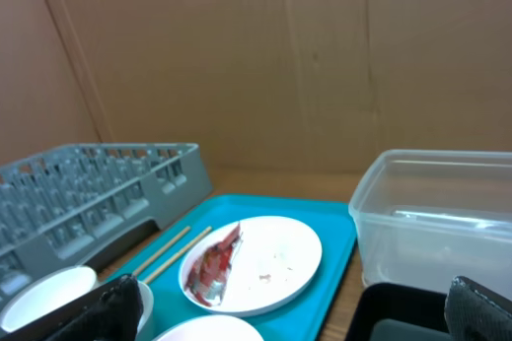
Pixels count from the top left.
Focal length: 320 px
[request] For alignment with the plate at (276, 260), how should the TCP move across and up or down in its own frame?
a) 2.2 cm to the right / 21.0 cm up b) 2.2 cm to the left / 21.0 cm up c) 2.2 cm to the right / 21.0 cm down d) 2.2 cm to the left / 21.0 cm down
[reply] d) 2.2 cm to the left / 21.0 cm down
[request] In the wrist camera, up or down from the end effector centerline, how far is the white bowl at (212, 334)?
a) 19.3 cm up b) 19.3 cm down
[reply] b) 19.3 cm down
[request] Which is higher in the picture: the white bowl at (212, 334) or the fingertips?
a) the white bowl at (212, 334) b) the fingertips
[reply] b) the fingertips
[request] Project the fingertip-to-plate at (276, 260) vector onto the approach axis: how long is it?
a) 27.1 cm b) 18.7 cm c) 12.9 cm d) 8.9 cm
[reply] a) 27.1 cm
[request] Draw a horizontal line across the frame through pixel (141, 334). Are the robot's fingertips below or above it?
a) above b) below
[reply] a) above
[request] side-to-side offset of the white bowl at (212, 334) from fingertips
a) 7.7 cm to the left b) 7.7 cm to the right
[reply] a) 7.7 cm to the left
